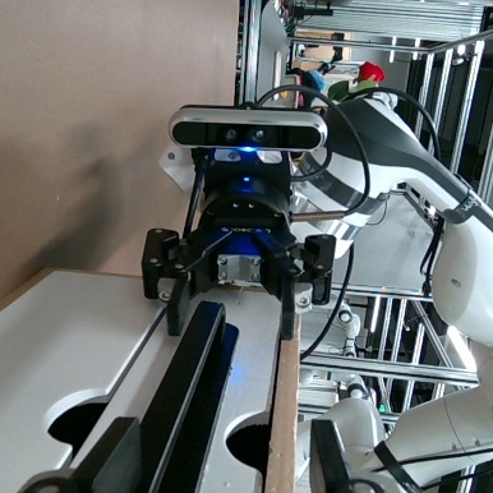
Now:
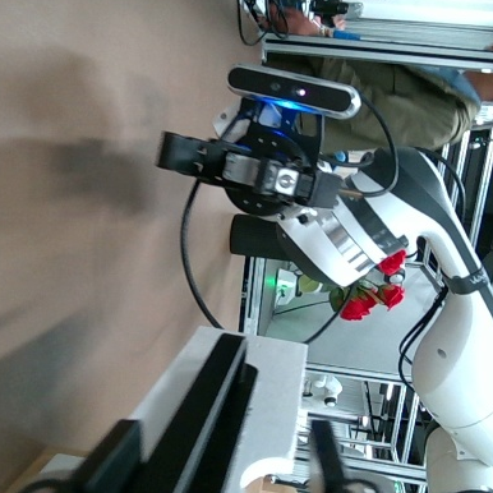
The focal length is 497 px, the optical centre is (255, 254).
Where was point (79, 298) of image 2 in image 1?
[67, 118]
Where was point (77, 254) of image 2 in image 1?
[61, 66]
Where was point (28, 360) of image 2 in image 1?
[18, 161]
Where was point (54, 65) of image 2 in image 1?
out of view
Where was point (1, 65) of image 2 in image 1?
out of view
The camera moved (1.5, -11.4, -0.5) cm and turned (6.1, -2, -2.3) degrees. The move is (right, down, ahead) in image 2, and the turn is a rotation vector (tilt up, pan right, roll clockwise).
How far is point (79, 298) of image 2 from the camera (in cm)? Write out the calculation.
Match in image 1: (67, 118)
Lens distortion: small
Without the rotation = (67, 118) rotated by (-6.1, 2, 2.3) degrees = (95, 168)
Disparity in y = 168 − 298 = -130 px
Pixels from centre = 168 − 254 = -86 px
Depth = (focal length × move down − pixels from centre × move ahead) / disparity = (497 × (-11.4) − (-86) × (-0.5)) / (-130) = (-5665.8 − 43) / (-130) = -5708.8 / (-130) = 43.9 cm
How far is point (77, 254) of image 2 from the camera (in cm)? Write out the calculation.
Match in image 1: (61, 66)
Lens distortion: small
Without the rotation = (61, 66) rotated by (-6.1, 2, 2.3) degrees = (93, 119)
Disparity in y = 119 − 254 = -135 px
Pixels from centre = 119 − 254 = -135 px
Depth = (focal length × move down − pixels from centre × move ahead) / disparity = (497 × (-11.4) − (-135) × (-0.5)) / (-135) = (-5665.8 − 67.5) / (-135) = -5733.3 / (-135) = 42.5 cm
